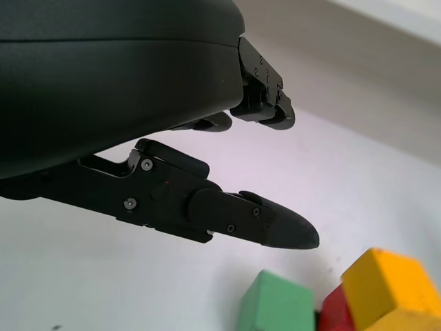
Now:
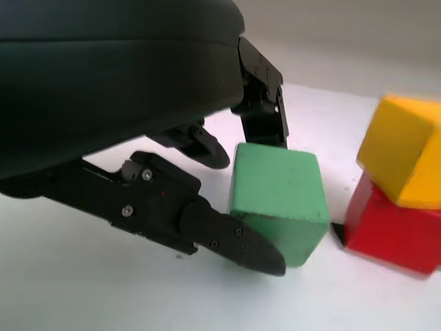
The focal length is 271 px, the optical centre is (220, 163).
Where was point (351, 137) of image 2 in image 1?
[346, 204]
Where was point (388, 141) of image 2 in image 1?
[361, 283]
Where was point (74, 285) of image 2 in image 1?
out of view
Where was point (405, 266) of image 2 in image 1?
out of view
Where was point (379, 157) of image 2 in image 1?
[353, 289]
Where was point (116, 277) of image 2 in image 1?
out of view
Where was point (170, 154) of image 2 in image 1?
hidden
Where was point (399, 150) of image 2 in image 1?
[366, 296]
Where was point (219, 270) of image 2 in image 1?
out of view
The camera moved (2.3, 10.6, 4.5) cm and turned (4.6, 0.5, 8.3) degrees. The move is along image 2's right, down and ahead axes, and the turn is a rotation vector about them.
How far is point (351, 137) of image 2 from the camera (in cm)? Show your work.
Same point in image 1: (346, 204)
Lens distortion: small
With the camera's turn undone = (346, 204) rotated by (-4.6, -0.5, -8.3) degrees = (351, 208)
Shift in y = 208 − 137 = 71 px
Pixels from centre = 208 − 163 = 45 px
Depth = (focal length × move down − pixels from centre × move ahead) ÷ shift = (271 × 10.6 − 45 × 4.5) ÷ 71 = (2872.6 − 202.5) ÷ 71 = 2670.1 ÷ 71 = 37.6 cm
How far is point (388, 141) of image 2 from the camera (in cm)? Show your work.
Same point in image 1: (361, 283)
Lens distortion: small
With the camera's turn undone = (361, 283) rotated by (-4.6, -0.5, -8.3) degrees = (381, 287)
Shift in y = 287 − 141 = 146 px
Pixels from centre = 287 − 163 = 124 px
Depth = (focal length × move down − pixels from centre × move ahead) ÷ shift = (271 × 10.6 − 124 × 4.5) ÷ 146 = (2872.6 − 558) ÷ 146 = 2314.6 ÷ 146 = 15.9 cm
